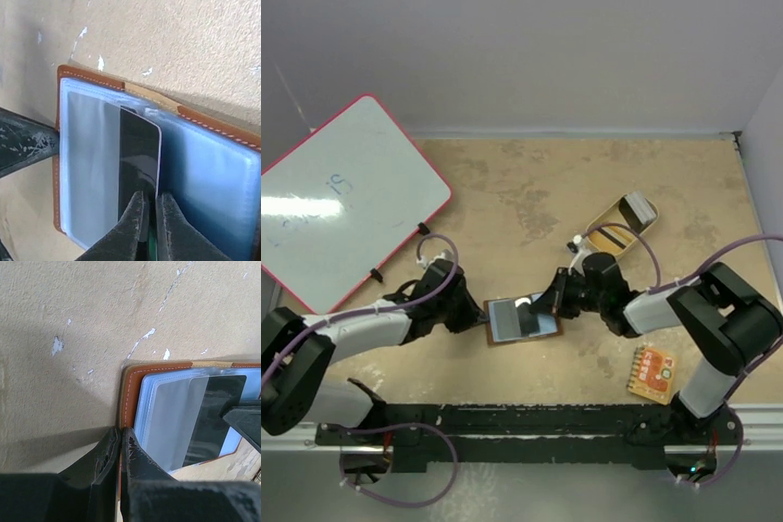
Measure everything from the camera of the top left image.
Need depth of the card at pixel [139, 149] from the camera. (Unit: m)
about 0.152 m
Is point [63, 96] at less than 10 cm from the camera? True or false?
false
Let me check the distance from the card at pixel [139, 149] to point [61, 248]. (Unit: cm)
about 14.8 cm
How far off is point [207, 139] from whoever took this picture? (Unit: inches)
about 4.8 in
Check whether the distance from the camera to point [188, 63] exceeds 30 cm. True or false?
false
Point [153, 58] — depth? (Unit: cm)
about 15.9 cm
